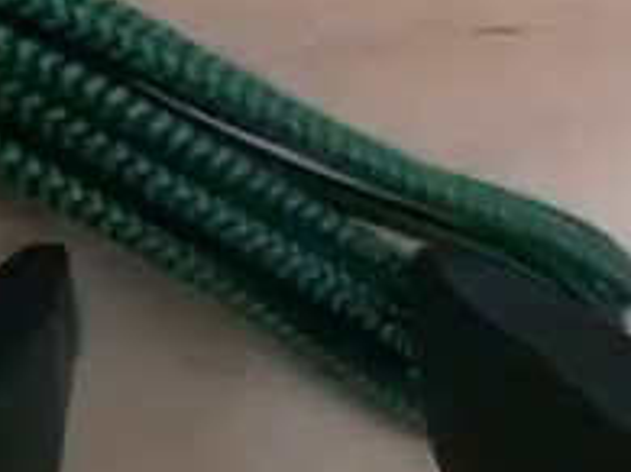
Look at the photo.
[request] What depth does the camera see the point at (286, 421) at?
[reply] About 11.9 centimeters
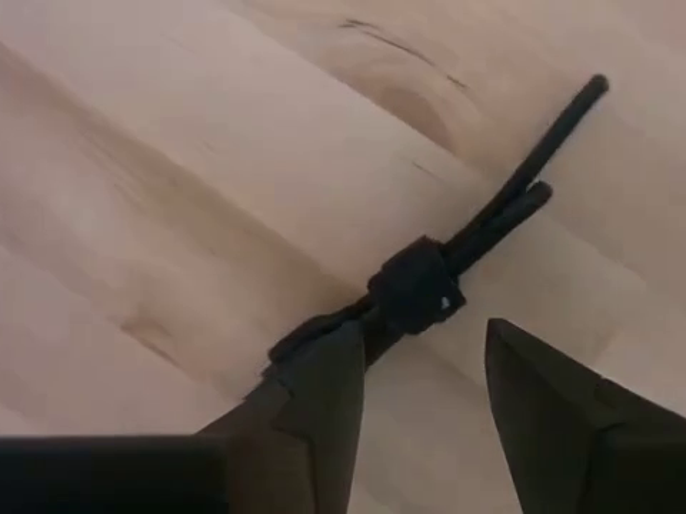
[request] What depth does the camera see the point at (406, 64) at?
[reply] About 11.2 centimeters
